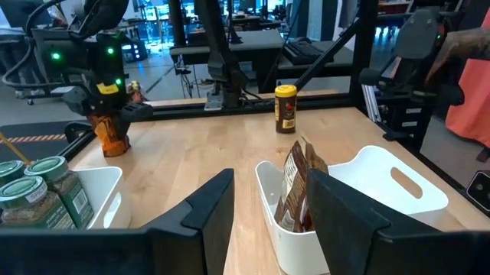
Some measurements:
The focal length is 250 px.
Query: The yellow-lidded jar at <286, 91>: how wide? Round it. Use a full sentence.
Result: To fit around the yellow-lidded jar at <286, 91>, the fingers should spread 5 cm.
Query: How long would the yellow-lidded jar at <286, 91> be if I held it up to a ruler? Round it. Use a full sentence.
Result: The physical length of the yellow-lidded jar at <286, 91> comes to roughly 11 cm.
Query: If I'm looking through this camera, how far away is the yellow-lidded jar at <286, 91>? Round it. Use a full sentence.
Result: The z-distance from the camera to the yellow-lidded jar at <286, 91> is 55 cm.
